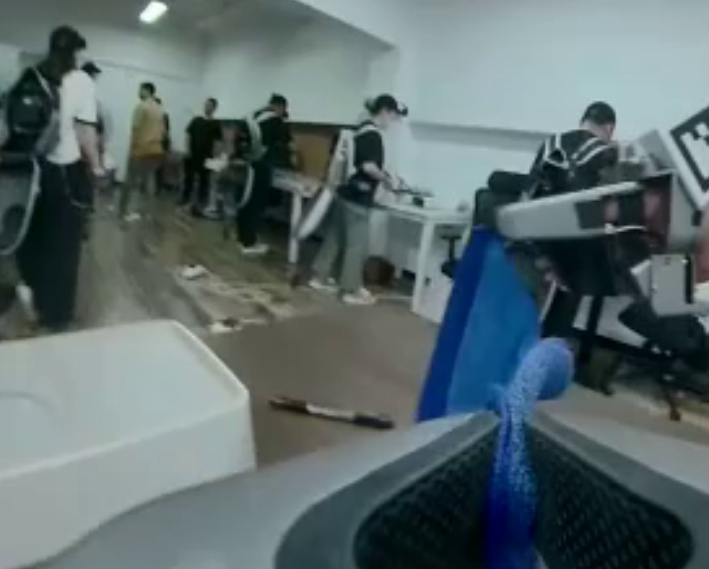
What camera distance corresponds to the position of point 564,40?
2135 mm

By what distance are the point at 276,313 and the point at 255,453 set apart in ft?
7.573

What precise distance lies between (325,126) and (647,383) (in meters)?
3.632

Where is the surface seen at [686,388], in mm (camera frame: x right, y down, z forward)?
(1846, 699, 1731)

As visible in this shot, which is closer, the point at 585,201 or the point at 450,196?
the point at 585,201

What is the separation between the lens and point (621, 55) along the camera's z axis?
1.863 metres

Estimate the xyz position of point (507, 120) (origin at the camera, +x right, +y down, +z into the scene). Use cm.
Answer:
(109.7, -123.7, 262.8)

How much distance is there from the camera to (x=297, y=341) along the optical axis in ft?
2.195

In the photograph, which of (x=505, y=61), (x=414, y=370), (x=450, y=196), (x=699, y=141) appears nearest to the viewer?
(x=699, y=141)

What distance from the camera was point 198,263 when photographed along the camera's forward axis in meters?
3.429

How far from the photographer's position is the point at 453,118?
2.993 m

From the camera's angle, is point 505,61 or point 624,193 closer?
point 624,193

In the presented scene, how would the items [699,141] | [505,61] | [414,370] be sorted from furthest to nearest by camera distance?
1. [505,61]
2. [414,370]
3. [699,141]

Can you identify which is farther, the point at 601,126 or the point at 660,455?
the point at 601,126

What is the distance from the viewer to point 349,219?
2919mm

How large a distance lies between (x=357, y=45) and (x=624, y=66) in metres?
2.483

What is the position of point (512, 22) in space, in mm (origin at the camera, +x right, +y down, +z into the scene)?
(1077, -2000, 2403)

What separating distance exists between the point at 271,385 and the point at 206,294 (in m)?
2.464

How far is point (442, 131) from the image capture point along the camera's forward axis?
3152mm

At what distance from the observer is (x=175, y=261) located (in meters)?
3.403

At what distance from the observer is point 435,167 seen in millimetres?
3286

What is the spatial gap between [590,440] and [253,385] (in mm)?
496

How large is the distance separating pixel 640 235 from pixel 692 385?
7.721 ft
